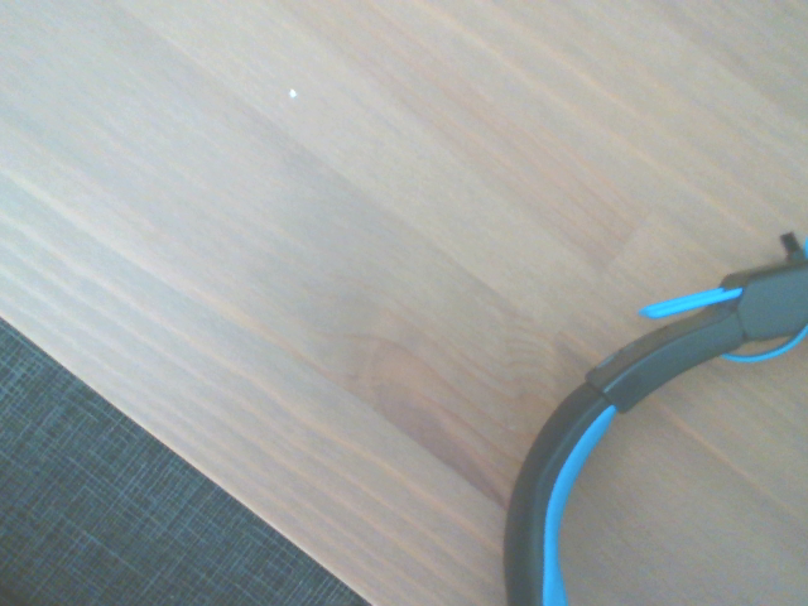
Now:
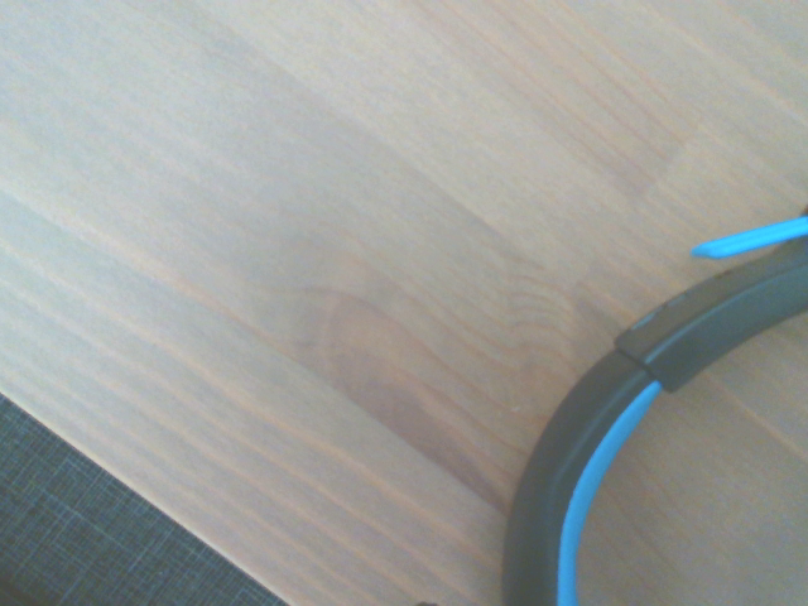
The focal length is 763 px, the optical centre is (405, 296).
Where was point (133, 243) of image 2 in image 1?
[227, 300]
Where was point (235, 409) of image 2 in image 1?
[299, 426]
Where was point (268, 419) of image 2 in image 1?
[324, 434]
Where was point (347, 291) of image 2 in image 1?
[385, 337]
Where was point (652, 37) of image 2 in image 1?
[611, 152]
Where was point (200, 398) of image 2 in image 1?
[273, 417]
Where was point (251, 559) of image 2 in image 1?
[310, 542]
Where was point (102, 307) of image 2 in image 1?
[203, 347]
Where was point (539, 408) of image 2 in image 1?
[530, 427]
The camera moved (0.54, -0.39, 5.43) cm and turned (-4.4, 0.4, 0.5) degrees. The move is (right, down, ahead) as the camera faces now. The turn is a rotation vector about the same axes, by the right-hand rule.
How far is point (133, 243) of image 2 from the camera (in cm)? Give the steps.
Match in image 1: (227, 300)
Lens distortion: small
Without the rotation = (227, 300) rotated by (4.4, -0.4, -0.5) degrees = (221, 243)
Shift in x = 221 - 133 = 88 px
Pixels from centre = 221 - 405 = -184 px
Depth = (focal length · move right - pixels from centre · move ahead) / shift = (763 · 0.54 - (-184) · 5.43) / 88 = (412.02 - (-999.12)) / 88 = 1411.14 / 88 = 16.0 cm
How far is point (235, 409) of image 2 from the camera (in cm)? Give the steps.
Match in image 1: (299, 426)
Lens distortion: small
Without the rotation = (299, 426) rotated by (4.4, -0.4, -0.5) degrees = (296, 367)
Shift in x = 296 - 235 = 61 px
Pixels from centre = 296 - 405 = -109 px
Depth = (focal length · move right - pixels from centre · move ahead) / shift = (763 · 0.54 - (-109) · 5.43) / 61 = (412.02 - (-591.87)) / 61 = 1003.89 / 61 = 16.5 cm
